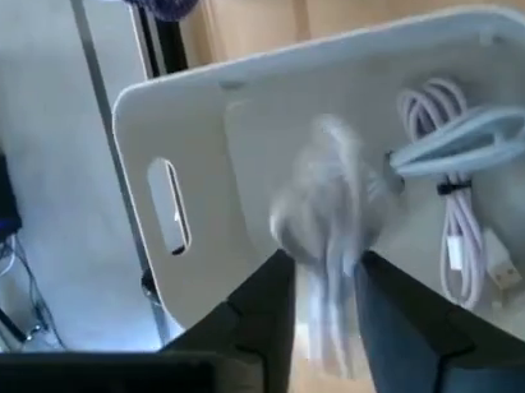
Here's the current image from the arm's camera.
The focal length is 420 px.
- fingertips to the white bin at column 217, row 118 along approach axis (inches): 6.0
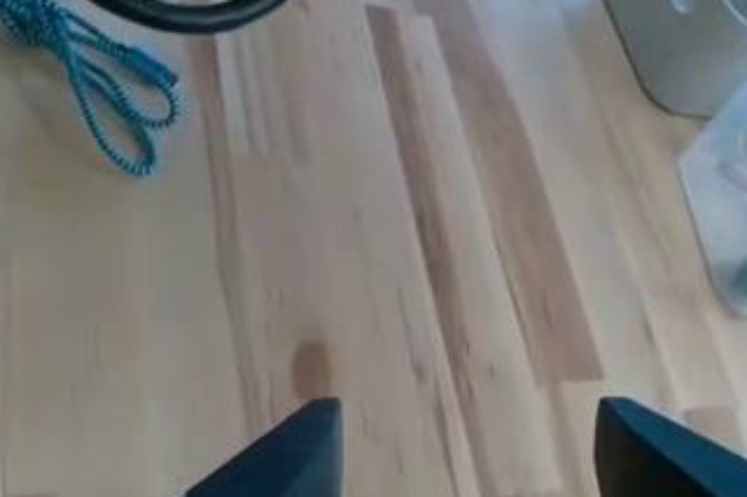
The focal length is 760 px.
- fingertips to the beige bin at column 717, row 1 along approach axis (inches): 15.1
